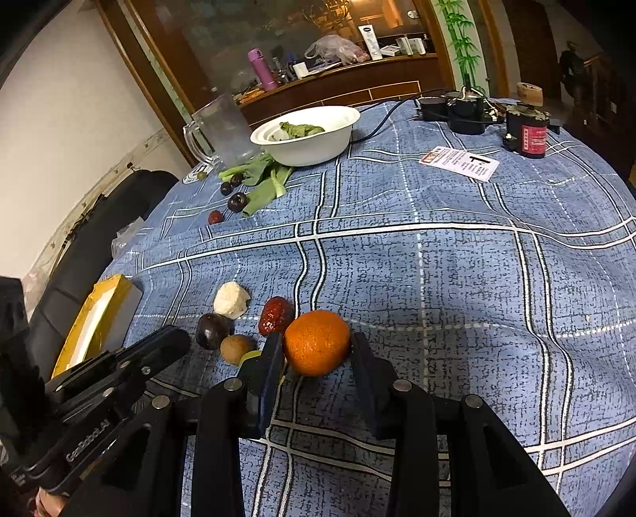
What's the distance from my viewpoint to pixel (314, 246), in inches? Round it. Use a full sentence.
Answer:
From the lens, pixel (314, 246) is about 7 in away.
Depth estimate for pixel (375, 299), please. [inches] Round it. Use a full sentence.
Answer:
From the viewpoint of this photo, pixel (375, 299) is 6 in away.
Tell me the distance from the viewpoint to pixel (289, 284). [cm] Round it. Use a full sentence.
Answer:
The z-distance from the camera to pixel (289, 284) is 19 cm.
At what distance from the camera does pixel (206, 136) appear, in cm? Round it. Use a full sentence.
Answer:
The range from the camera to pixel (206, 136) is 37 cm.
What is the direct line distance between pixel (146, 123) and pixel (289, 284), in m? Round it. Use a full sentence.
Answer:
The estimated distance from pixel (289, 284) to pixel (146, 123) is 1.81 m.
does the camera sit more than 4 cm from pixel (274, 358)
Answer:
Yep
